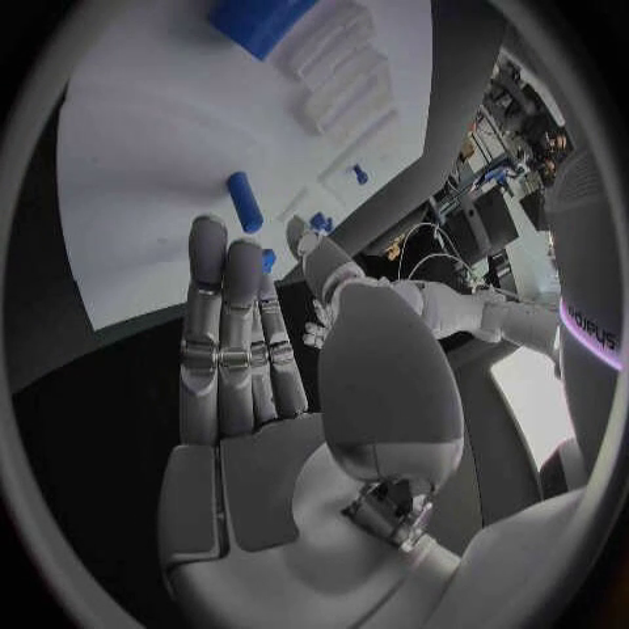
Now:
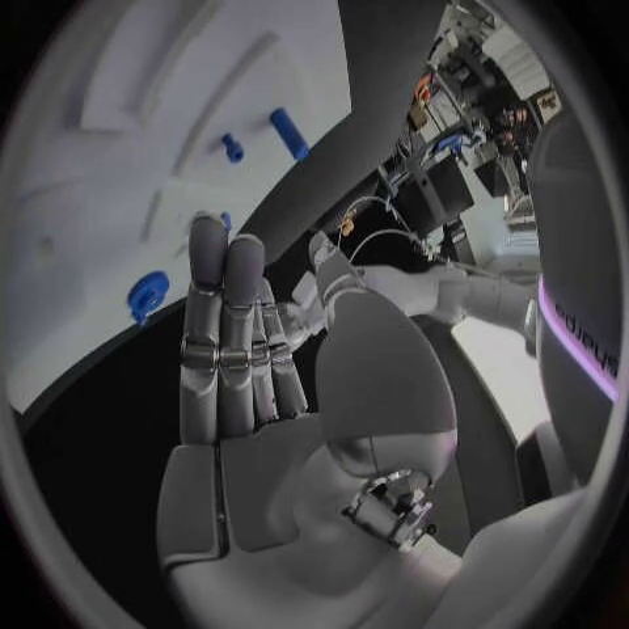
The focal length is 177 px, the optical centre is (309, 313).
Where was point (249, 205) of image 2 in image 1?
[340, 216]
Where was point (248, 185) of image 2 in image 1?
[347, 201]
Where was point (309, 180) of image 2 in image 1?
[381, 204]
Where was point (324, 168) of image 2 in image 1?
[393, 196]
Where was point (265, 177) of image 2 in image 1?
[357, 197]
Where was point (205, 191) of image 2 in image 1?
[324, 198]
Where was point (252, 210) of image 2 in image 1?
[340, 221]
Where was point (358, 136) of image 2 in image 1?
[421, 173]
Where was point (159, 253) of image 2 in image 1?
[277, 235]
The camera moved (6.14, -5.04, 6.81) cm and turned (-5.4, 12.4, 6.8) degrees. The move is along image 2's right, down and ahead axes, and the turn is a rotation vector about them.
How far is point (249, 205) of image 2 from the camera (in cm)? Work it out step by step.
Match in image 1: (340, 216)
Lens distortion: too large to triangulate
Depth ≈ 23.5 cm
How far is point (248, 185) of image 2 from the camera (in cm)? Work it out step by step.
Match in image 1: (347, 201)
Lens distortion: too large to triangulate
Depth ≈ 19.0 cm
